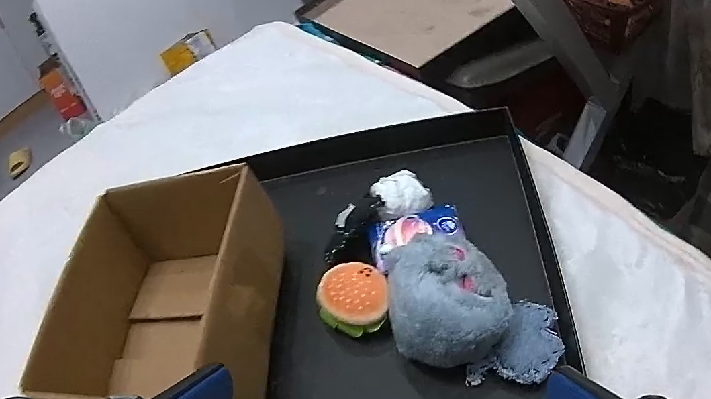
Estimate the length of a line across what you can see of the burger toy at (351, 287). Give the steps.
Actual size ≈ 5.3 cm
Edge pixels: (351, 261), (351, 336)
Apparent size = 336 − 261 = 75 px
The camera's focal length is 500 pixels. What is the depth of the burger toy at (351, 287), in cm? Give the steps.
Depth = focal length × actual size / apparent size = 500 × 5.3 / 75 = 35.3 cm
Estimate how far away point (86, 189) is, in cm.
59.3
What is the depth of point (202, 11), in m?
1.459
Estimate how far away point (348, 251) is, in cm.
38.9
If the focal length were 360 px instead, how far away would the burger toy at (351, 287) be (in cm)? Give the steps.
Depth = focal length × actual size / apparent size = 360 × 5.3 / 75 = 25.4 cm
